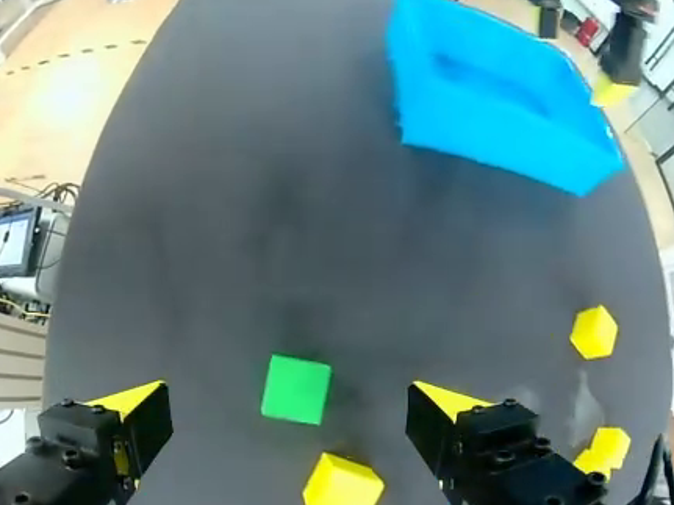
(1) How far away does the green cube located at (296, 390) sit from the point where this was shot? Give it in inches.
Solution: 6 in
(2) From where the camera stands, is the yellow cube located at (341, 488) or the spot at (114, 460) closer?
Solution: the spot at (114, 460)
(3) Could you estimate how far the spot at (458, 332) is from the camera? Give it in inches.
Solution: 8 in
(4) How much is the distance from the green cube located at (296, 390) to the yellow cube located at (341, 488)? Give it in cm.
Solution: 6 cm
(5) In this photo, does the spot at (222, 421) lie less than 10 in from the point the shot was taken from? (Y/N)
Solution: Y
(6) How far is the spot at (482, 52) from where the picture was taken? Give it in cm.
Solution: 30 cm
